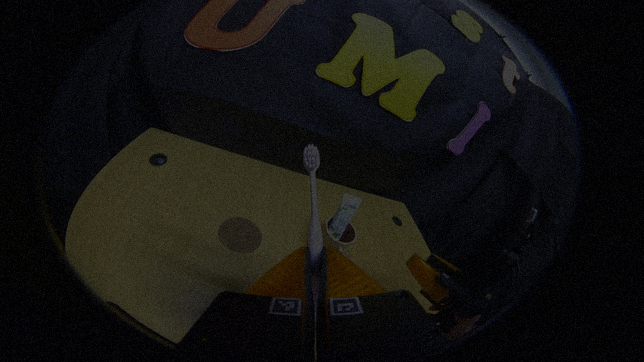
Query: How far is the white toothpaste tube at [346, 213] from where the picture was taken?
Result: approximately 33.8 centimeters
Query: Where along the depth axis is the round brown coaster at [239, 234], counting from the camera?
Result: approximately 32.6 centimeters
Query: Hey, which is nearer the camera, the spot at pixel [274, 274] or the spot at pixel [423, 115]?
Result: the spot at pixel [274, 274]
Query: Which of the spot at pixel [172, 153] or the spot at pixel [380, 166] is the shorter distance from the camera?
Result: the spot at pixel [172, 153]
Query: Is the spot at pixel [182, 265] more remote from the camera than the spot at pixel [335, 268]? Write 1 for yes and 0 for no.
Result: 1
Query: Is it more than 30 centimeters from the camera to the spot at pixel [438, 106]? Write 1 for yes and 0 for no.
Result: 1
